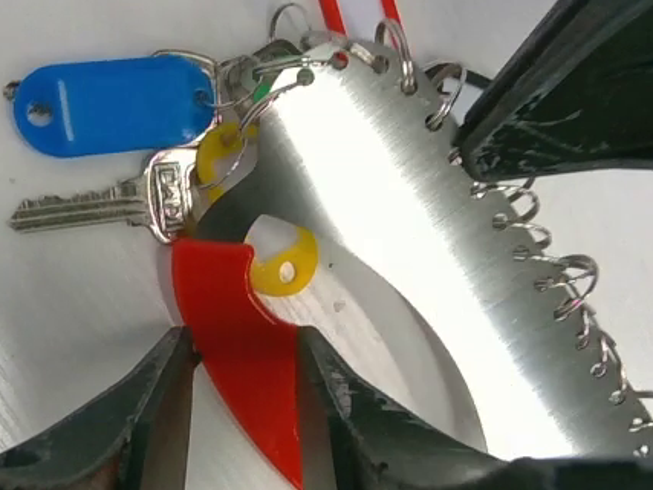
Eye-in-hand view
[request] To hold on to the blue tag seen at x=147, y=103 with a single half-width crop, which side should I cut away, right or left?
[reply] right
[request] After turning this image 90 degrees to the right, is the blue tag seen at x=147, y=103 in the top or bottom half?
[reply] top
